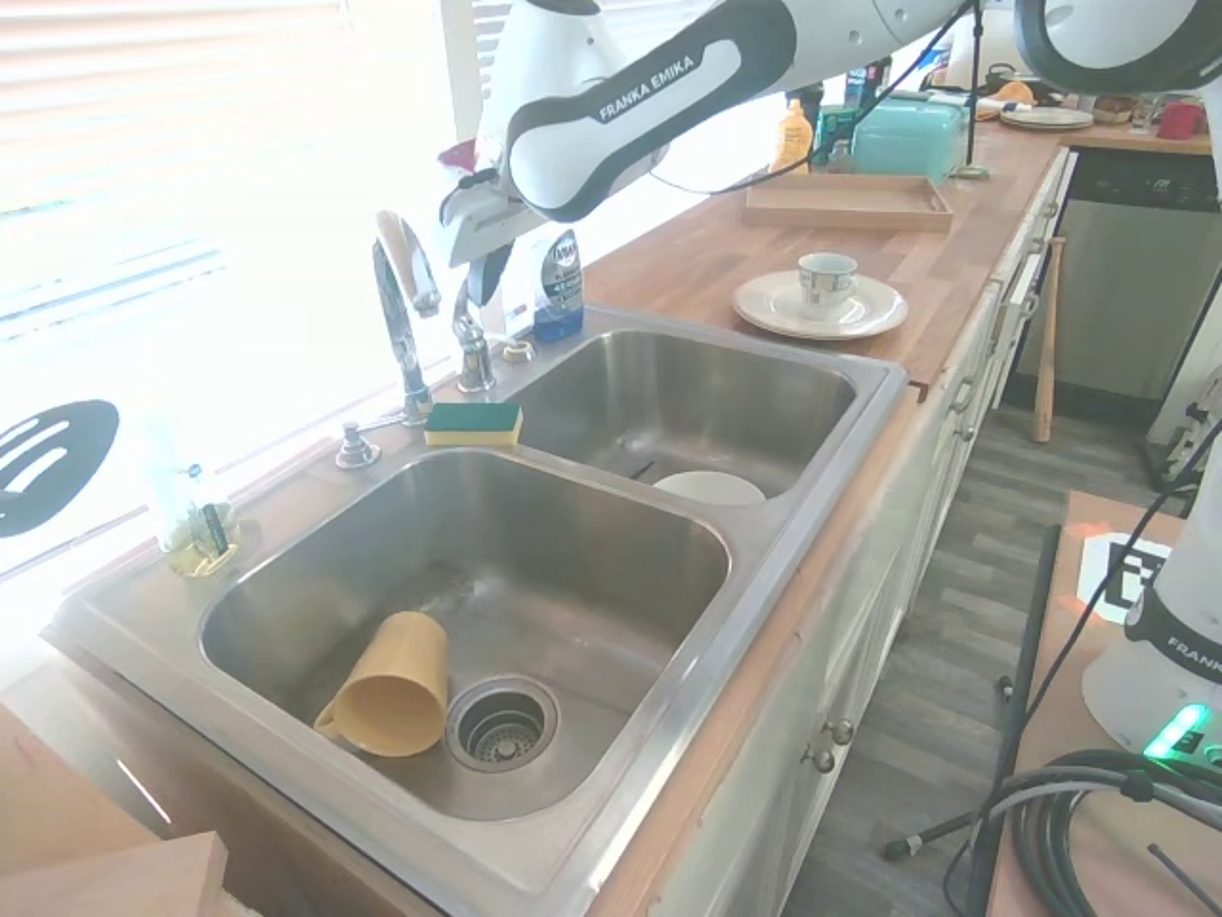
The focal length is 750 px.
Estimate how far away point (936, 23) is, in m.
0.514
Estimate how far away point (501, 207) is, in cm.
76.3
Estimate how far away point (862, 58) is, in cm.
54.0
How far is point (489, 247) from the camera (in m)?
0.797
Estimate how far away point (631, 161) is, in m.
0.586
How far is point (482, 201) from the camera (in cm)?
73.1
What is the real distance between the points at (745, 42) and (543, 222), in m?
0.385
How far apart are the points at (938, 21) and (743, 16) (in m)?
0.134
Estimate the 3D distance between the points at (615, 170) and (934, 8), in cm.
24.2
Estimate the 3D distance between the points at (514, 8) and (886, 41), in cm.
31.5
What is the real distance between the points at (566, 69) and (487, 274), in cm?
25.3
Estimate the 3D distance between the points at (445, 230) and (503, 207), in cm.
7.1
